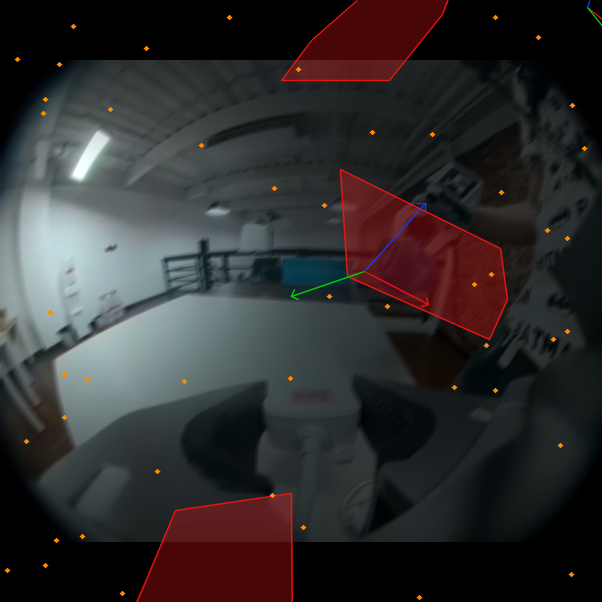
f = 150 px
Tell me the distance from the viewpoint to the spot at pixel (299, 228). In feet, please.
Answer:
15.6 feet
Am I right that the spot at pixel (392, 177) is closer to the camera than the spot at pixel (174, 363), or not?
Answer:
No
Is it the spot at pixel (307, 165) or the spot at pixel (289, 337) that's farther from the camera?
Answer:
The spot at pixel (307, 165)
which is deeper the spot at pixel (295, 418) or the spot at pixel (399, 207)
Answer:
The spot at pixel (399, 207)
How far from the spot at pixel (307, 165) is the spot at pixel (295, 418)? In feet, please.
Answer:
13.2 feet
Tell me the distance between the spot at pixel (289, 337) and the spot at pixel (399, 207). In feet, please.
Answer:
12.3 feet
